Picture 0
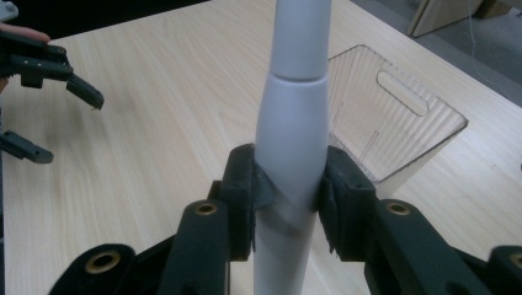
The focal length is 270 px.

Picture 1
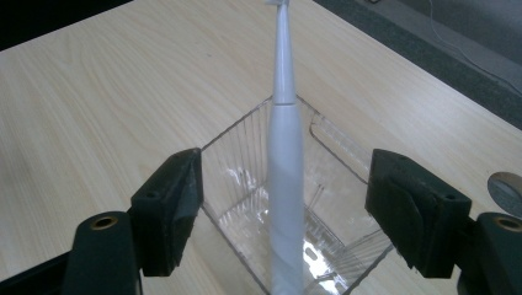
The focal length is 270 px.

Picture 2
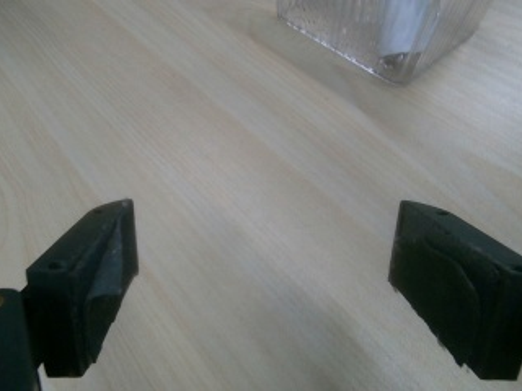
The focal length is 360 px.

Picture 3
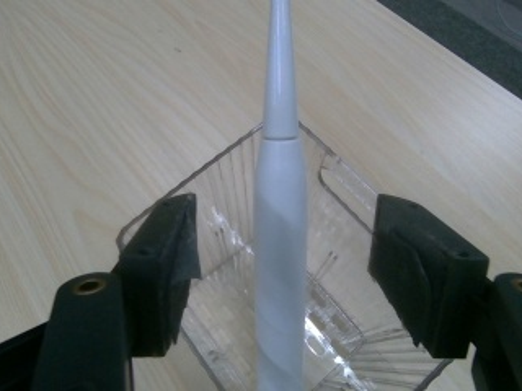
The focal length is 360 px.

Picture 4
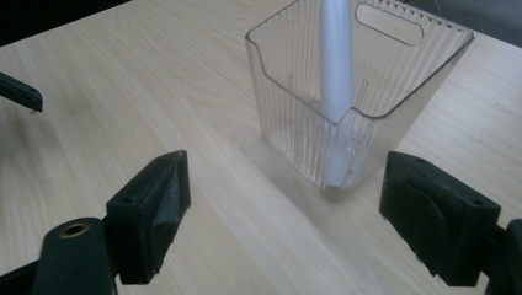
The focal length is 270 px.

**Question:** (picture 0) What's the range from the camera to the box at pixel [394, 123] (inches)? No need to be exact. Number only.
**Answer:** 9

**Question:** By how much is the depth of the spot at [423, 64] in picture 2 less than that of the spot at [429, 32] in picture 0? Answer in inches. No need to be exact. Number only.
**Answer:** 49

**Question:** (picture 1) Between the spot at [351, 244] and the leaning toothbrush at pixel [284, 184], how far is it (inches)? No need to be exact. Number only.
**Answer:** 4

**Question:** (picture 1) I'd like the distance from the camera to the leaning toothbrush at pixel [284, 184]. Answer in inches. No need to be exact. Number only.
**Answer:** 7

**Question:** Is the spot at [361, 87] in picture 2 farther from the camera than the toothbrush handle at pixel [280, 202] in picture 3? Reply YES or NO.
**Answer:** YES.

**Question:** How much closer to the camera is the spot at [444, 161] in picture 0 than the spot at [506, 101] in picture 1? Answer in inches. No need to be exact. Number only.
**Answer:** 29

